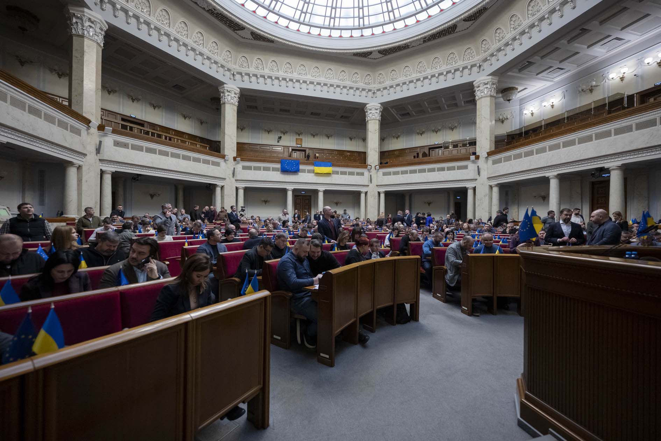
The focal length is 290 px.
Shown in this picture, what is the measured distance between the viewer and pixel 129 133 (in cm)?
1156

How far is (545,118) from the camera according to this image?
16.0 m

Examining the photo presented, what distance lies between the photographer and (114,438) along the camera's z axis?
125cm

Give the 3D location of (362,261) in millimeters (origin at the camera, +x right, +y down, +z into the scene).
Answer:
(421, 534, 3779)

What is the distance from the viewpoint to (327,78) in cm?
1786

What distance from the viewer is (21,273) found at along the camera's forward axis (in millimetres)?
2795

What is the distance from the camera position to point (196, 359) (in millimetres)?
1575

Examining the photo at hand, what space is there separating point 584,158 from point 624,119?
1.57m

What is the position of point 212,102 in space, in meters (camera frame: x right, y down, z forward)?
(-7.43, -7.45, 18.30)

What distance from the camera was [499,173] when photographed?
45.6ft

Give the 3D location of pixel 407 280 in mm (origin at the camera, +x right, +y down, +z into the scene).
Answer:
(1119, 869, 4238)

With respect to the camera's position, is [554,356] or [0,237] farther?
[0,237]

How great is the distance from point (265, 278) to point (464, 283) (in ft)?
10.4

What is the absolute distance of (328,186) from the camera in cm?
1794

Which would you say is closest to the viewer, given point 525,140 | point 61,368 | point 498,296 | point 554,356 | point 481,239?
point 61,368

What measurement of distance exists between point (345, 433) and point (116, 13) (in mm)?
15023

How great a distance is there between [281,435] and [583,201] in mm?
16065

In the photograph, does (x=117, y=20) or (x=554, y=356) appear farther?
(x=117, y=20)

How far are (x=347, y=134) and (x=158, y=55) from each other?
12950 mm

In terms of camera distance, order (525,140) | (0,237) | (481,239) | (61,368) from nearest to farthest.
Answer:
(61,368) → (0,237) → (481,239) → (525,140)

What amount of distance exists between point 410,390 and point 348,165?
639 inches

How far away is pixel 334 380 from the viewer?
2729 mm

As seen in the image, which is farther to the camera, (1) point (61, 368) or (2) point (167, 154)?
(2) point (167, 154)
